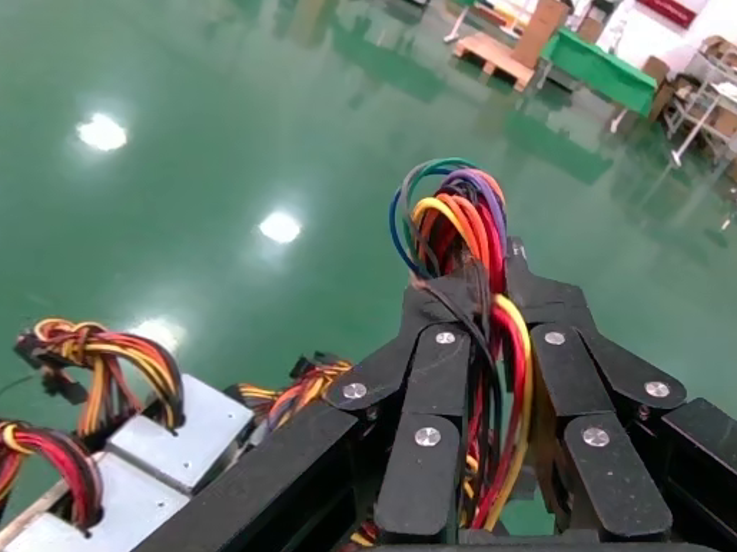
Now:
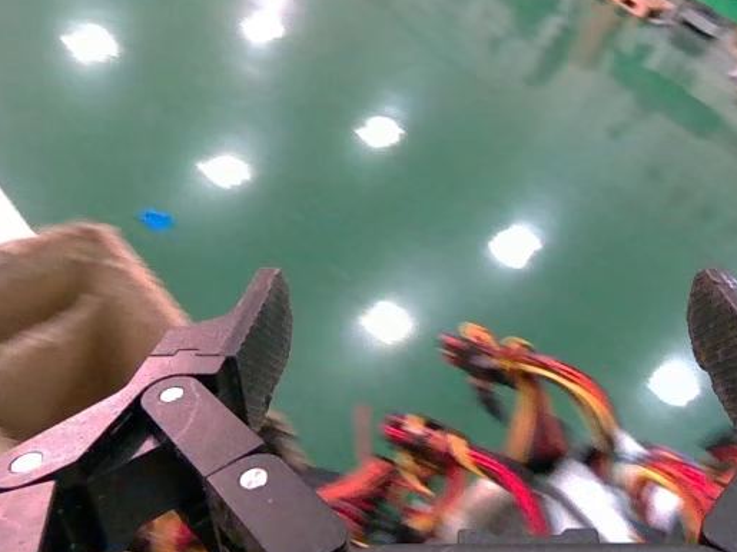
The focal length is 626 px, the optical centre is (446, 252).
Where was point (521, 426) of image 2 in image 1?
[93, 401]
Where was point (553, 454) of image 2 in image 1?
[123, 419]
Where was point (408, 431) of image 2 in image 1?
out of view
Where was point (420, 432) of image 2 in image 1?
out of view
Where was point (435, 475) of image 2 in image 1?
out of view
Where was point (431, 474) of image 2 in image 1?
out of view
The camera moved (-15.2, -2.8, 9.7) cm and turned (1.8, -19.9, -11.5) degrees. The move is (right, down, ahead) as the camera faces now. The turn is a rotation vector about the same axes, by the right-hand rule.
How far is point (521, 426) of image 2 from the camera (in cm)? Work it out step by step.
Match in image 1: (93, 401)
Lens distortion: small
Corrected for the turn = (93, 401) rotated by (-1.8, 19.9, 11.5) degrees = (318, 358)
Disparity in x = 318 − 521 = -203 px
Pixels from centre = 318 − 446 = -128 px
Depth = (focal length × move right − pixels from centre × move ahead) / disparity = (626 × (-15.2) − (-128) × 9.7) / (-203) = (-9515.2 − (-1241.6)) / (-203) = -8273.6 / (-203) = 40.8 cm
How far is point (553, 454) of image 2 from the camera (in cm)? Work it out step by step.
Match in image 1: (123, 419)
Lens distortion: small
Corrected for the turn = (123, 419) rotated by (-1.8, 19.9, 11.5) degrees = (337, 380)
Disparity in x = 337 − 553 = -216 px
Pixels from centre = 337 − 446 = -109 px
Depth = (focal length × move right − pixels from centre × move ahead) / disparity = (626 × (-15.2) − (-109) × 9.7) / (-216) = (-9515.2 − (-1057.3)) / (-216) = -8457.9 / (-216) = 39.2 cm
